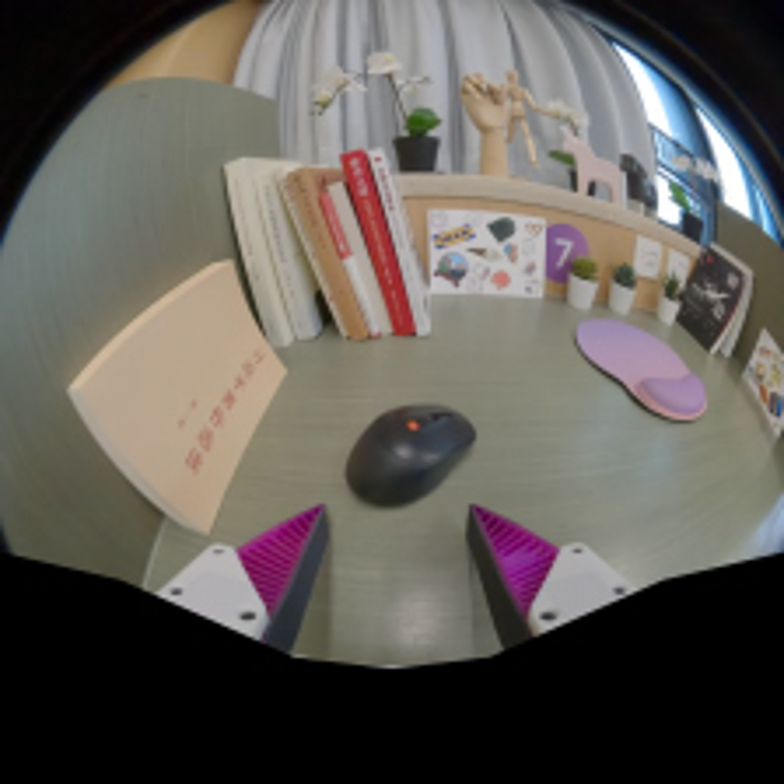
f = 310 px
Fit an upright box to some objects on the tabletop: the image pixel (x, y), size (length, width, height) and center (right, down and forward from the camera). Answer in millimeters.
- black computer mouse: [407, 453], [97, 56, 40], [15, 47, 224] mm

